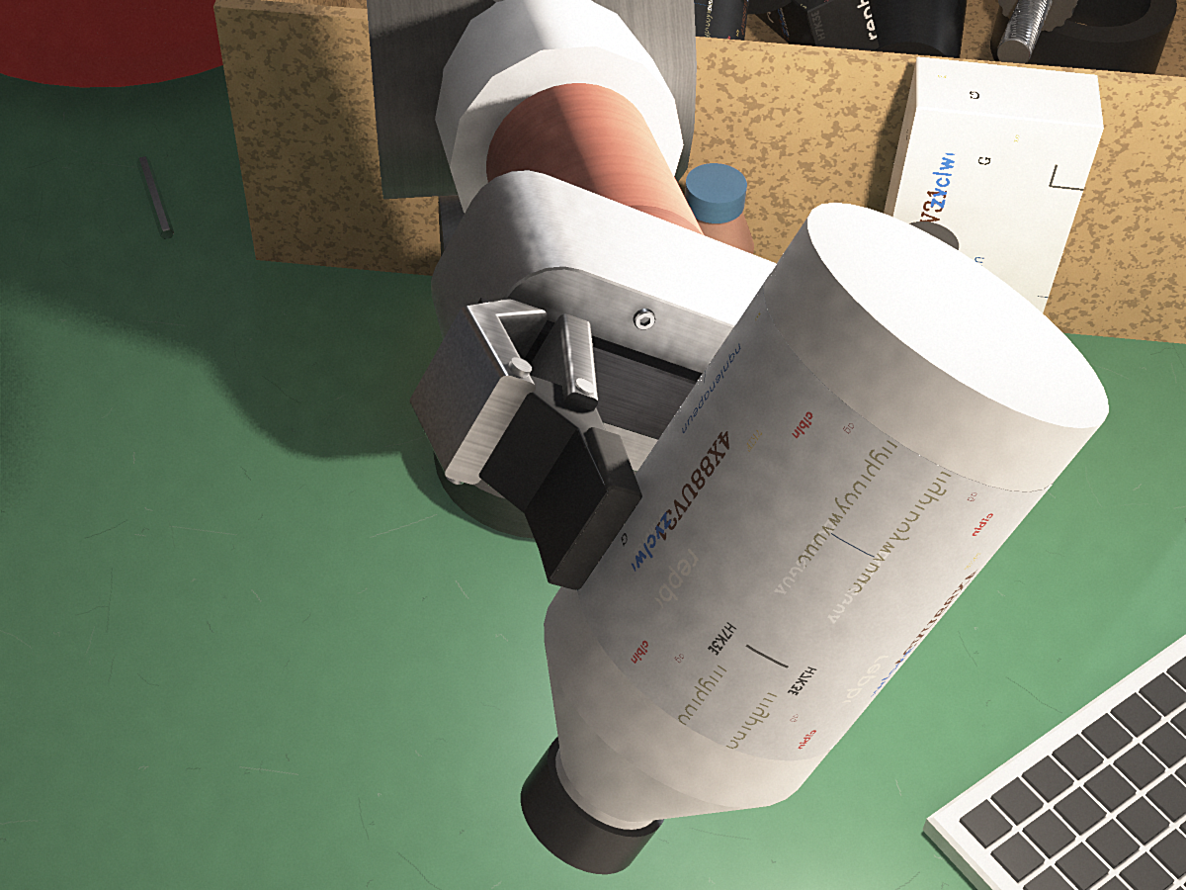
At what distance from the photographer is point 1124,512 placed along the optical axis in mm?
843

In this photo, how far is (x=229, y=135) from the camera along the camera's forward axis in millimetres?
1020

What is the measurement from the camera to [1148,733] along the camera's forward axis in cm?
74.1

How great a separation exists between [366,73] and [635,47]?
401 mm

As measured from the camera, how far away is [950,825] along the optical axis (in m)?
0.708

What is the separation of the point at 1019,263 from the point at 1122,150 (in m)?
0.080

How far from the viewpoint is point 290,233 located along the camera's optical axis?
0.930 m

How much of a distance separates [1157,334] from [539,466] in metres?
0.676

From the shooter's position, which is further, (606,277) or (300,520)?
(300,520)

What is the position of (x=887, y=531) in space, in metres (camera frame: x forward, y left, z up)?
(0.288, -0.051, -0.015)

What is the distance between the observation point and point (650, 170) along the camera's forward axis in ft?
1.394

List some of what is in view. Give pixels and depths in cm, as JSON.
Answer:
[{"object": "bottle", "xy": [800, 530], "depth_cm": 29.1}]

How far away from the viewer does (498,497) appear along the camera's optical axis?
31.43 inches

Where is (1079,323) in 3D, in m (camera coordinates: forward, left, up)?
(0.921, -0.272, 0.068)

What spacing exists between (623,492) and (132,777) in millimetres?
482

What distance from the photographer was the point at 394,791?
28.59 inches

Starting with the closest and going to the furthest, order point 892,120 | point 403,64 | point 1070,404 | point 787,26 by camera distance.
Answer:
point 1070,404, point 403,64, point 892,120, point 787,26

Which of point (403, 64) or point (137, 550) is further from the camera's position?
point (137, 550)
